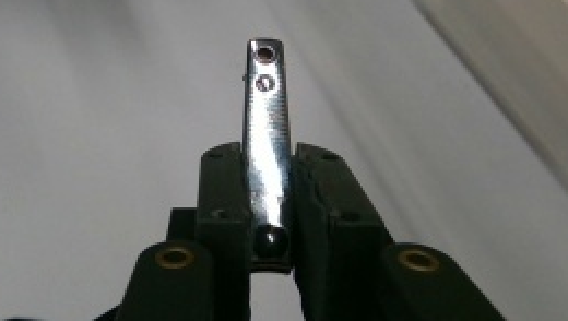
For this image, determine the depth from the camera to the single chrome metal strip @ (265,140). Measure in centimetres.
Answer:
9.4 cm
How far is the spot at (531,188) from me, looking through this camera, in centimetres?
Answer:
20.8 cm
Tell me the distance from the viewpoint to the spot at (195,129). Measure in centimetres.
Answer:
21.9 cm
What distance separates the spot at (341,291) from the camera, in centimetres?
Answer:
7.4 cm
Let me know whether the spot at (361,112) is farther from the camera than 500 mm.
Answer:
no
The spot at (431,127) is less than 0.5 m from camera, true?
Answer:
yes
